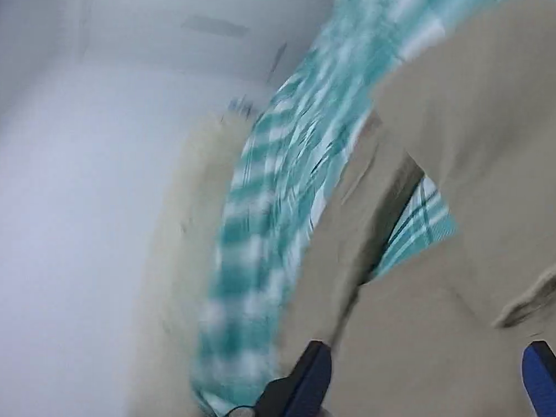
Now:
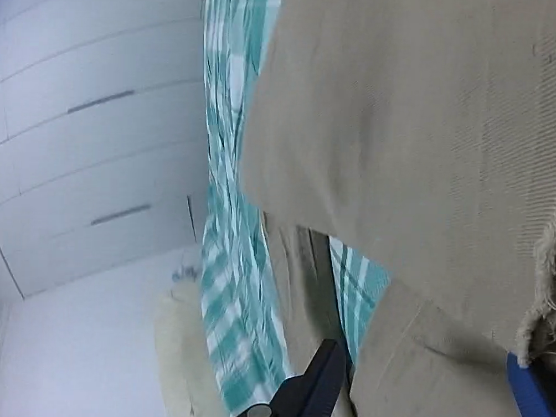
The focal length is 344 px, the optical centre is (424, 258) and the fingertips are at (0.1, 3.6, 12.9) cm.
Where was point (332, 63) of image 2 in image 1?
[505, 85]
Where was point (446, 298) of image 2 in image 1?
[480, 263]
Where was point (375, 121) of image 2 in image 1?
[511, 145]
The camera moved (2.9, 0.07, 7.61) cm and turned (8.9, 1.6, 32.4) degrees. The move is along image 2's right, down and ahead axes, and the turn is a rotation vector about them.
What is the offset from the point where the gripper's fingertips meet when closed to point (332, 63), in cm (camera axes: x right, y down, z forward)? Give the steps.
Match in image 1: (505, 85)
Lens distortion: too large to triangulate
Depth ≈ 12.8 cm
Right of the camera ≈ -4.0 cm
Down from the camera ≈ -8.4 cm
From the fingertips = (right, down, depth) - fingertips = (-4.0, -8.4, 12.8) - (0.1, 3.6, 12.9) = (-4.1, -12.0, -0.1) cm
Between the fingers? no
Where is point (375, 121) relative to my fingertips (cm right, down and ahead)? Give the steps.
Match in image 1: (511, 145)
Lens distortion: too large to triangulate
Depth ≈ 11.8 cm
Right of the camera ≈ -1.8 cm
Down from the camera ≈ -5.0 cm
From the fingertips = (right, down, depth) - fingertips = (-1.8, -5.0, 11.8) - (0.1, 3.6, 12.9) = (-1.9, -8.6, -1.1) cm
Between the fingers? no
